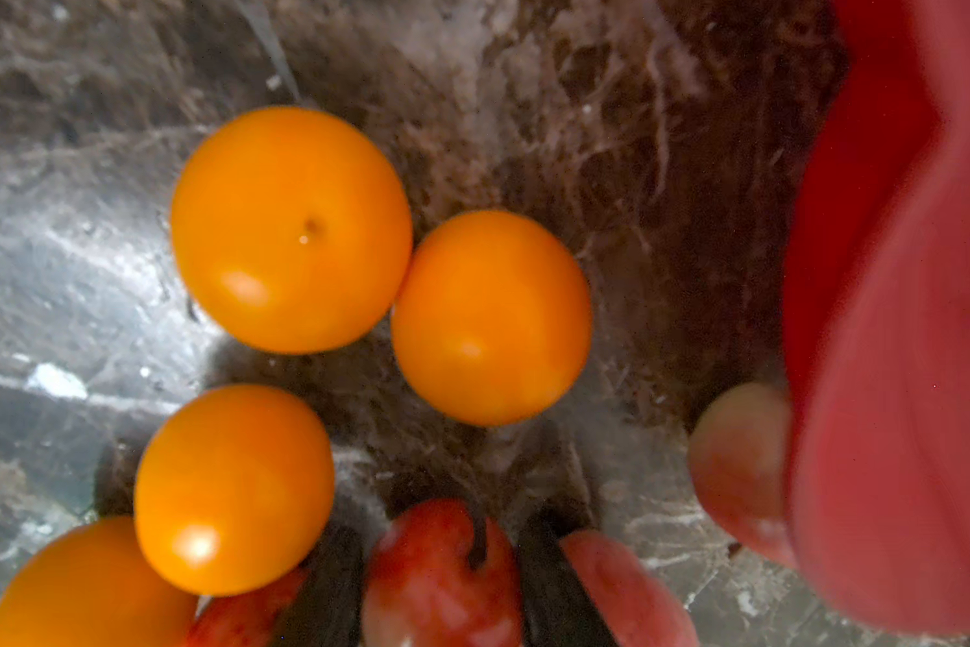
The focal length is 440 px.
Is there more horizontal room between the orange fruit at pixel 292,215 and the right edge of the photo than between it and the left edge? Answer: Yes.
With a depth crop keeping only points farther than some threshold, which of the stemmed red fruit at pixel 444,580 or the orange fruit at pixel 292,215 could be kept while the other is removed? Answer: The stemmed red fruit.
If the orange fruit at pixel 292,215 were spun around to face directly away from the stemmed red fruit at pixel 444,580, which side of the picture would it be facing, right or left? Answer: Left.
Does the stemmed red fruit at pixel 444,580 fall short of being as close to the camera as the orange fruit at pixel 292,215? Answer: Yes.
